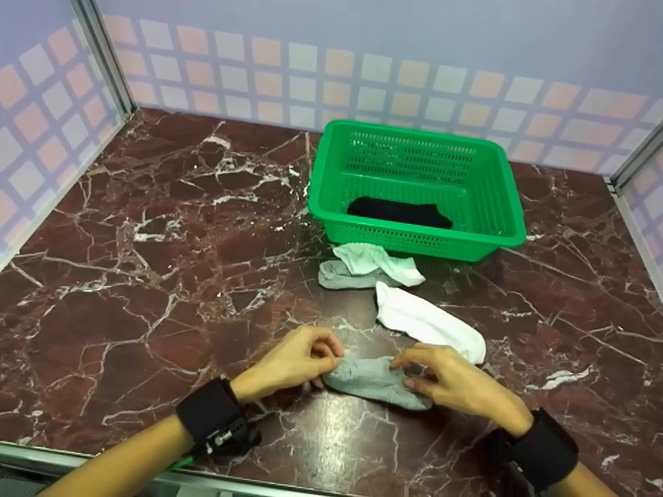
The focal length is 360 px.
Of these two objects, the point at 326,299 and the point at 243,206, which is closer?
the point at 326,299

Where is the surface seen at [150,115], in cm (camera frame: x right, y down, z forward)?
(-41.6, -30.6, 85.2)

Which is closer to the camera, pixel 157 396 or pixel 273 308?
pixel 157 396

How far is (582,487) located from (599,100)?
28.78 inches

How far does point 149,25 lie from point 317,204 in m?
0.561

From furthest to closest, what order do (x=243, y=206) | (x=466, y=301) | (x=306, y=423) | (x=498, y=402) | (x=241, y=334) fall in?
1. (x=243, y=206)
2. (x=466, y=301)
3. (x=241, y=334)
4. (x=306, y=423)
5. (x=498, y=402)

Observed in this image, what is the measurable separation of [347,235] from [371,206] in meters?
0.093

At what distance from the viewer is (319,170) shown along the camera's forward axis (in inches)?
24.57

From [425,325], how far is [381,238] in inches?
6.28

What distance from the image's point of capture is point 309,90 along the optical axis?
82.4 centimetres

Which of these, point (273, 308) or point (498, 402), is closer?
point (498, 402)

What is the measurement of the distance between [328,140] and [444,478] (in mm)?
560

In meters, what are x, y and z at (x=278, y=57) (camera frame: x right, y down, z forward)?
(-0.112, -0.403, 0.774)

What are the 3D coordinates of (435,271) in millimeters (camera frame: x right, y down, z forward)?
(182, 41, 629)

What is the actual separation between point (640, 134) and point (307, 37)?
0.752 meters

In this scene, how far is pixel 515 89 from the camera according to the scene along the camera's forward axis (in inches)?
29.79

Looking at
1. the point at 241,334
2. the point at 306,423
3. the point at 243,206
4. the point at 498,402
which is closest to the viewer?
the point at 498,402

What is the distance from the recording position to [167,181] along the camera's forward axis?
72.9cm

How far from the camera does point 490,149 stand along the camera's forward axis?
70.4 centimetres

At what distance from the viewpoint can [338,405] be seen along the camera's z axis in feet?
1.601

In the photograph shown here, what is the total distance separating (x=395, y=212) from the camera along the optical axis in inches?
26.68

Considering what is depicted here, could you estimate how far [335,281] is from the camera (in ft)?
1.957

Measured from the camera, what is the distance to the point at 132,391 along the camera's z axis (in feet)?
1.576
